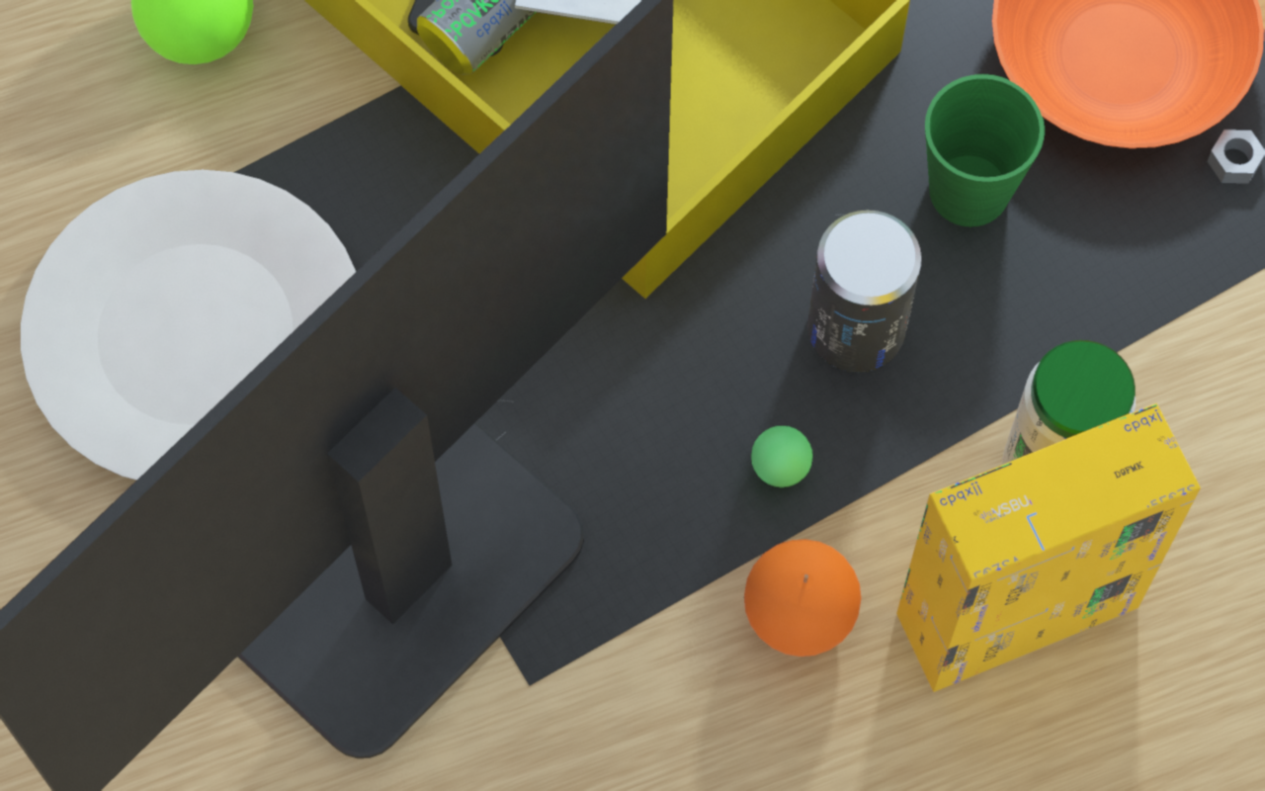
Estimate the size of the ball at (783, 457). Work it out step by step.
Actual span ≈ 3.9 cm
Edge pixels: (760, 435), (803, 477)
Apparent span = √((803 - 760)² + (477 - 435)²) = 60 px
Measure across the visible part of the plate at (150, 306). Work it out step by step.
Actual span ≈ 21.9 cm
Edge pixels: (42, 409), (276, 187)
Apparent span = √((276 - 42)² + (409 - 187)²) = 323 px
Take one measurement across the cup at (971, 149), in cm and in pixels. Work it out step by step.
Actual span ≈ 10.2 cm
Edge pixels: (936, 208), (1012, 82)
Apparent span = √((1012 - 936)² + (208 - 82)²) = 147 px
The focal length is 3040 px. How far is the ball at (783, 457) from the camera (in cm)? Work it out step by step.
Distance = focal length · actual span / apparent span = 3040 · 3.9 / 60 = 197.6 cm
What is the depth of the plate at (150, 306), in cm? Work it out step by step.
Distance = focal length · actual span / apparent span = 3040 · 21.9 / 323 = 206.1 cm
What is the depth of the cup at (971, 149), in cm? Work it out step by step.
Distance = focal length · actual span / apparent span = 3040 · 10.2 / 147 = 210.9 cm
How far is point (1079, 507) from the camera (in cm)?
175.5
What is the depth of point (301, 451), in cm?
168.3
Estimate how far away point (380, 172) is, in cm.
208.8
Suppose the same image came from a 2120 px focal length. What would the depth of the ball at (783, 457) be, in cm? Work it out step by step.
Distance = focal length · actual span / apparent span = 2120 · 3.9 / 60 = 137.8 cm
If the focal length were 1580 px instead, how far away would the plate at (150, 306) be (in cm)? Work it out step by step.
Distance = focal length · actual span / apparent span = 1580 · 21.9 / 323 = 107.1 cm
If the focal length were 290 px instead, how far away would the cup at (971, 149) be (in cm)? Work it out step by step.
Distance = focal length · actual span / apparent span = 290 · 10.2 / 147 = 20.1 cm
